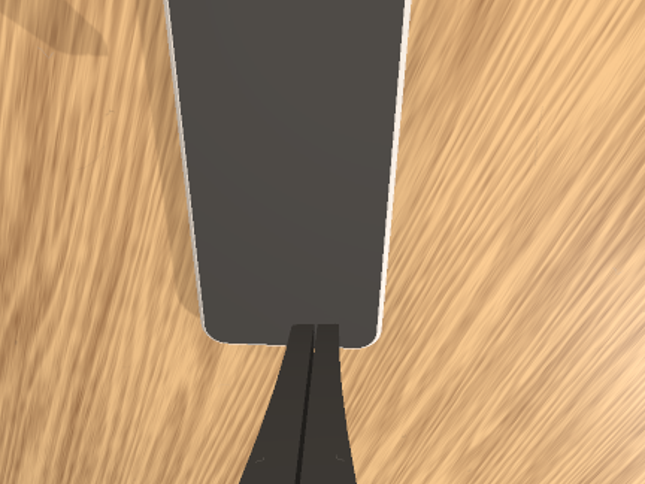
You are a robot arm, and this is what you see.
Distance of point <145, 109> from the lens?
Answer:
About 6.7 inches.
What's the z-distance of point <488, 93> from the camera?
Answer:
About 6.2 inches.
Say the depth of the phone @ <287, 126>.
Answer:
About 6.3 inches.
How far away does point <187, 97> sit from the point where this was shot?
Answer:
About 6.2 inches.
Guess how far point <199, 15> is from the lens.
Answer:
About 5.7 inches.
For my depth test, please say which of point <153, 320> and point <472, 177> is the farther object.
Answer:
Point <153, 320>.
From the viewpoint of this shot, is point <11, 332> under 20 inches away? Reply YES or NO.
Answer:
YES.
